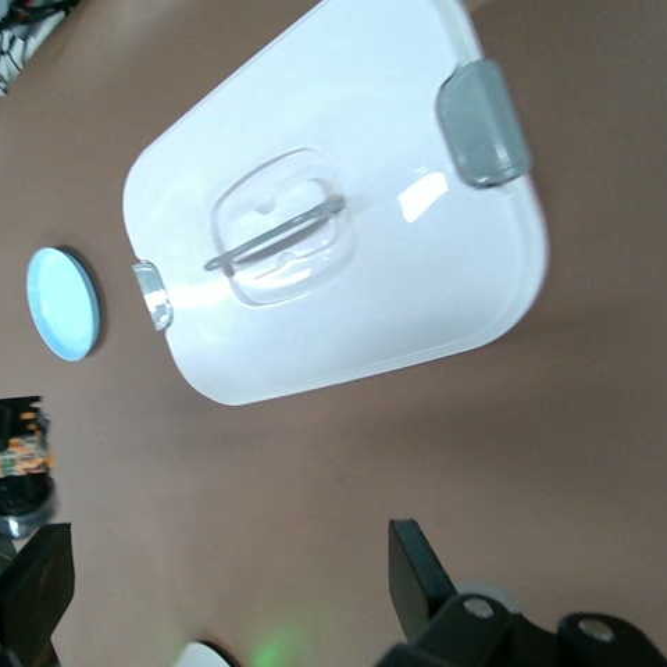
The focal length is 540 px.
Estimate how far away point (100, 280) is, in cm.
80.6
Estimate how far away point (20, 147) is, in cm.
85.7
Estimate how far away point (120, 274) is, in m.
0.773
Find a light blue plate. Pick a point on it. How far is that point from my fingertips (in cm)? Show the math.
Where the fingertips would meet: pixel (230, 531), depth ≈ 16.4 cm
Light blue plate: pixel (63, 302), depth ≈ 87.4 cm
Ahead = object depth - fingertip depth = 87.4 - 16.4 = 71.0 cm
Right of the fingertips ≈ -31.9 cm
Down from the fingertips ≈ -11.4 cm
Total distance = √(ahead² + right² + down²) = √(71.0² + (-31.9)² + (-11.4)²) = 78.7 cm
